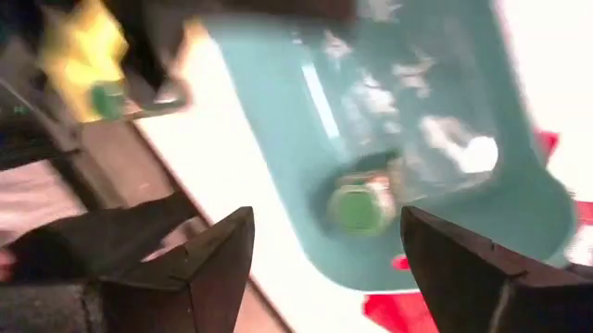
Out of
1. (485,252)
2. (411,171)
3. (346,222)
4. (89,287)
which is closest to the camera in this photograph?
(89,287)

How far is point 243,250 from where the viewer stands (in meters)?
0.090

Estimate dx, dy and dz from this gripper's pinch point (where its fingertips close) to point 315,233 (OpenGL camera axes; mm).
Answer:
(0, -42, -167)

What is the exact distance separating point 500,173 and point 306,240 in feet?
0.603

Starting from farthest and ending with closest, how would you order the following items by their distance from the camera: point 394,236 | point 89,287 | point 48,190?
point 48,190 → point 394,236 → point 89,287

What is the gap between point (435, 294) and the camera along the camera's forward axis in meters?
0.084

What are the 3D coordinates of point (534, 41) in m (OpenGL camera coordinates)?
(0.188, 0.103, -0.244)

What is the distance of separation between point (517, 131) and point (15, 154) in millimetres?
2380

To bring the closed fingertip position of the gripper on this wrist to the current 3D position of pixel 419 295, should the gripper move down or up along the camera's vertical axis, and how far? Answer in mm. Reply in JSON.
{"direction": "down", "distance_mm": 119}

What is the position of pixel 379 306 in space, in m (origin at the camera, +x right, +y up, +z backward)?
(0.087, -0.162, -0.347)

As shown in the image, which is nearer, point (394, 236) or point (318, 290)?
point (394, 236)

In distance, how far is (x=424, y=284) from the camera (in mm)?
89

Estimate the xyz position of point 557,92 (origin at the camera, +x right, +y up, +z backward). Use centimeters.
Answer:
(20.9, 6.2, -24.6)

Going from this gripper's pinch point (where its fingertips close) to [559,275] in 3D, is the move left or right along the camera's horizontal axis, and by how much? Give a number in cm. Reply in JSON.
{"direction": "right", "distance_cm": 4.2}

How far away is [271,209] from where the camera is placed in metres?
0.405

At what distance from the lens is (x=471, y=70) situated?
0.266 meters

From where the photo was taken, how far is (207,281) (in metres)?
0.066

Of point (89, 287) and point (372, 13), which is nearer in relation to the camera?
point (89, 287)

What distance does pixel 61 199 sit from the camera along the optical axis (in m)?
1.776

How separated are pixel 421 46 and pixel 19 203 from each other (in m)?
2.164

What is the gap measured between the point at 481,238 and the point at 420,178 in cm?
23.7

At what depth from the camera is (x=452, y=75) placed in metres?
0.273

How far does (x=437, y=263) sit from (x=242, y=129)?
337 millimetres

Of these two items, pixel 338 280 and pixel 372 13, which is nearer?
pixel 338 280

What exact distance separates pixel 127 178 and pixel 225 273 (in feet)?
6.748

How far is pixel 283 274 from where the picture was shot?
42.9cm

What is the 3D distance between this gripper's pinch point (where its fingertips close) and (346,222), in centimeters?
13.0
